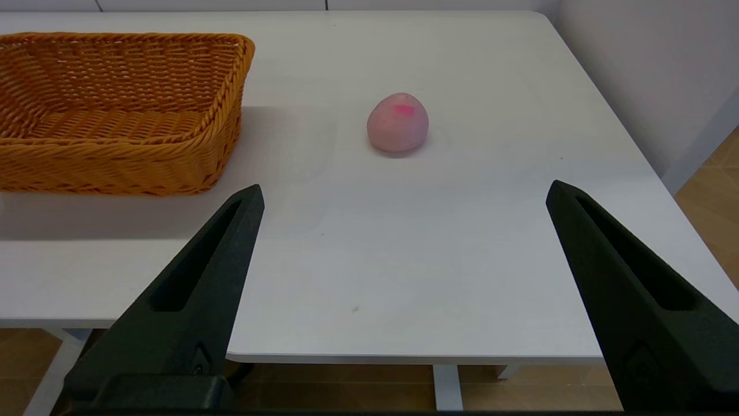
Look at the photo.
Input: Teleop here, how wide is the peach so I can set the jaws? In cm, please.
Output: 6.2 centimeters
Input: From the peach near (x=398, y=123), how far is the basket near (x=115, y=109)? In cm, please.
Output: 33.3 centimeters
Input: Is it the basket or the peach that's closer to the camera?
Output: The peach
